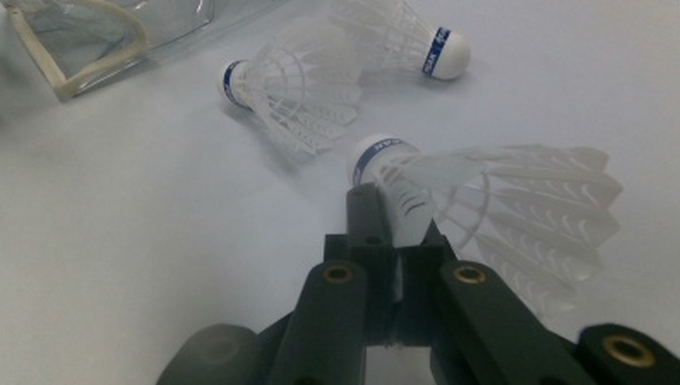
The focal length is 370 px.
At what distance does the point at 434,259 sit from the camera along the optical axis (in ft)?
0.257

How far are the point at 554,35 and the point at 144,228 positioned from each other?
25.8 centimetres

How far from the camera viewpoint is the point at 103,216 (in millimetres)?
184

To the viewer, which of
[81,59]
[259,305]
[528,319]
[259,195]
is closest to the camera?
[528,319]

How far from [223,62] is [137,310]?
17.5cm

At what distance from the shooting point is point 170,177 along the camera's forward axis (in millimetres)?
195

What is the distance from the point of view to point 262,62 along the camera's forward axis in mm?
172

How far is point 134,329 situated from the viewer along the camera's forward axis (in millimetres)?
145

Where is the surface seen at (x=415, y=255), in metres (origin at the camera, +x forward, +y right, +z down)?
(0.079, 0.016, 0.013)

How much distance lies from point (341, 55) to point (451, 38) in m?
0.060

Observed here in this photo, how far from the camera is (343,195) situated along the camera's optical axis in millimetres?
173

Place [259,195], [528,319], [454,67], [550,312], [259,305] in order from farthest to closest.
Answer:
[454,67], [259,195], [259,305], [550,312], [528,319]

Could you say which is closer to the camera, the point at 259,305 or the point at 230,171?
the point at 259,305

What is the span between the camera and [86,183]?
20.0cm

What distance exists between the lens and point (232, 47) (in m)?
0.268

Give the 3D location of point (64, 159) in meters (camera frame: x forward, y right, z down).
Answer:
(0.214, -0.158, -0.019)

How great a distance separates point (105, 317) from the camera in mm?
150

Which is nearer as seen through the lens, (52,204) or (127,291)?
(127,291)

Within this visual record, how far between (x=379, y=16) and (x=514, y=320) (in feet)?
0.586

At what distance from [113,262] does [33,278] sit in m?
0.037

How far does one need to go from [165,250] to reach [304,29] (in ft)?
0.393

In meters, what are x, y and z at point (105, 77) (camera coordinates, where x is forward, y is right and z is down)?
(0.259, -0.162, -0.080)

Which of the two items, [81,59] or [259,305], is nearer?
[259,305]
